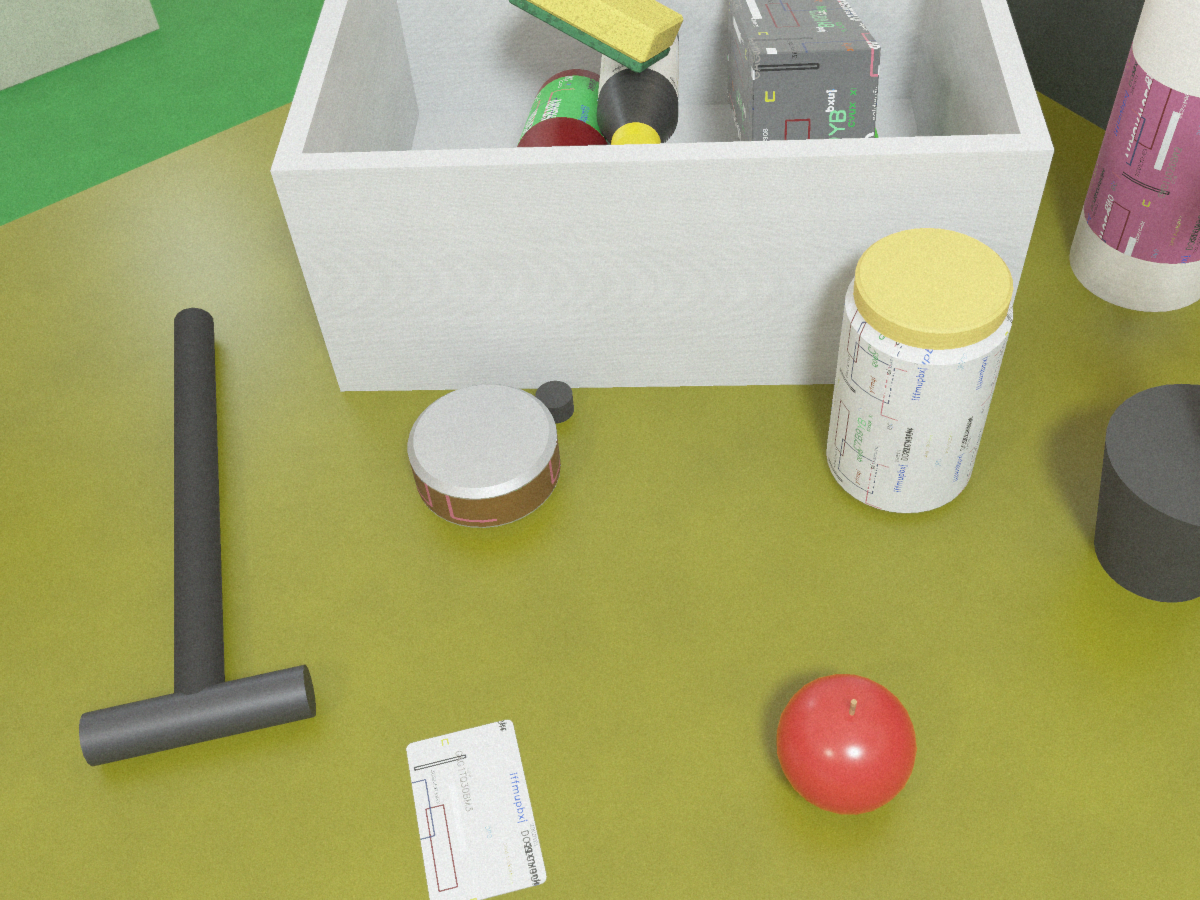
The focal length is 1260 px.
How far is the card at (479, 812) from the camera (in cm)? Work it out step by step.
Real size ≈ 5.4 cm
Edges: (419, 826), (529, 801)
Apparent size = √((529 − 419)² + (826 − 801)²) = 113 px
Depth = focal length × real size ÷ apparent size = 1260 × 5.4 ÷ 113 = 60.2 cm
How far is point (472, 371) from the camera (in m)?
0.768
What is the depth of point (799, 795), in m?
0.598
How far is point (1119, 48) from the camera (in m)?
1.023
